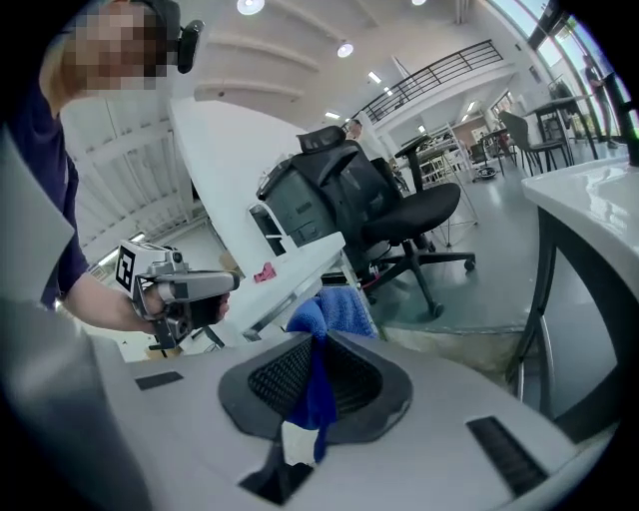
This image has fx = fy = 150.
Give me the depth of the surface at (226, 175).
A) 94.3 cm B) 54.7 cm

A

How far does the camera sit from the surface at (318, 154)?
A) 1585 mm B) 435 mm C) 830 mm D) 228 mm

C

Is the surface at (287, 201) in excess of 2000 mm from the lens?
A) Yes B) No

B

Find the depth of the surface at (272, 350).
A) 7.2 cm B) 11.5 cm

A

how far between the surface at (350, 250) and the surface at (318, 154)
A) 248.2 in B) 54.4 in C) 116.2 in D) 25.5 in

D

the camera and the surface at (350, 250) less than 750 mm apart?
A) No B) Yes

A

